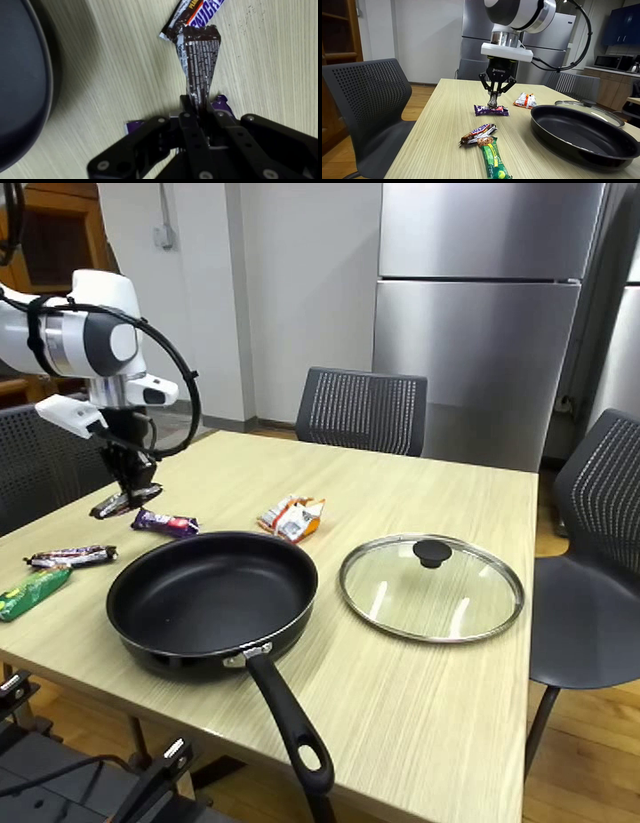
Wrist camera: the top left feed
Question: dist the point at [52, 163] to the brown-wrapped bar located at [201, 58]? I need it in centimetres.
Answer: approximately 27.1 cm

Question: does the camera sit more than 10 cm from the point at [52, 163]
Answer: yes

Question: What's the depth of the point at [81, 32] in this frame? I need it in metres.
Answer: approximately 0.220 m

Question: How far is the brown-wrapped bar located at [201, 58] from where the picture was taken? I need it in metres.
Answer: approximately 0.132 m

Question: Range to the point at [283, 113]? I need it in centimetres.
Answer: approximately 26.8 cm

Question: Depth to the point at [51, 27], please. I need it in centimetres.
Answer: approximately 21.5 cm

